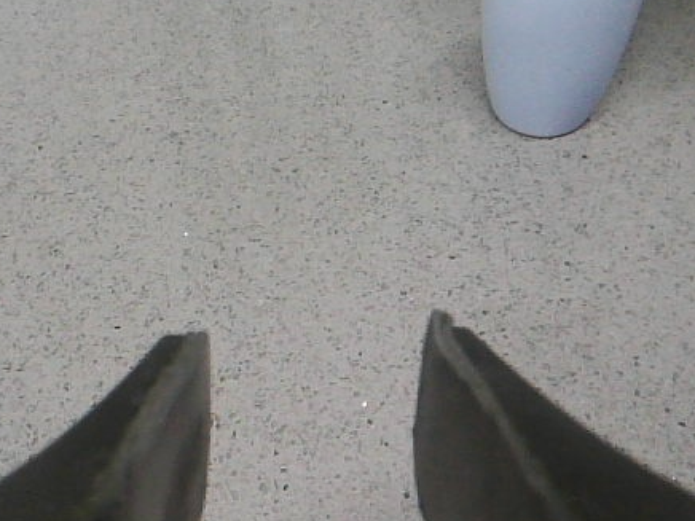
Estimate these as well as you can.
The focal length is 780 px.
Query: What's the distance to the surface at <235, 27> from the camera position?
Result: 50.7 centimeters.
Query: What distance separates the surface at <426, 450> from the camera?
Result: 11.7 centimeters.
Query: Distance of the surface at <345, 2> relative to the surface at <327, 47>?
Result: 4.8 centimeters.
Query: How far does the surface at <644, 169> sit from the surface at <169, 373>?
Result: 36.1 centimeters.
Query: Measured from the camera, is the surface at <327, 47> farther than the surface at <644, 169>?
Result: Yes.
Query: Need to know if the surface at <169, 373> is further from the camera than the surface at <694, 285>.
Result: No.
